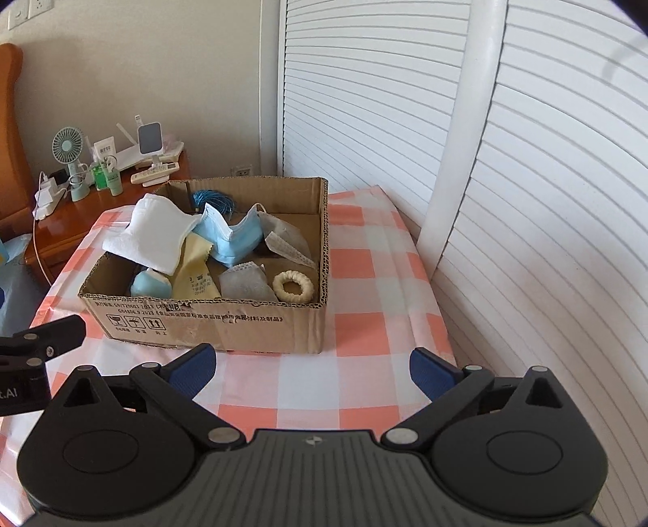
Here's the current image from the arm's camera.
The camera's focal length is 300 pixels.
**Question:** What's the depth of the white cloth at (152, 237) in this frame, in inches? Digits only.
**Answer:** 12.4

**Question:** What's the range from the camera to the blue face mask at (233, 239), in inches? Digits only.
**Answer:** 12.9

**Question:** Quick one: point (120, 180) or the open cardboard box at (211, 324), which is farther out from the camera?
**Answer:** point (120, 180)

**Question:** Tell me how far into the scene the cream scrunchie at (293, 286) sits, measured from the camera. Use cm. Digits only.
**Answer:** 34.2

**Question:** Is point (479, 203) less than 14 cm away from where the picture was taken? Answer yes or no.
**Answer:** No

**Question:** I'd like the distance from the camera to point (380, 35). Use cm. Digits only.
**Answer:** 39.2

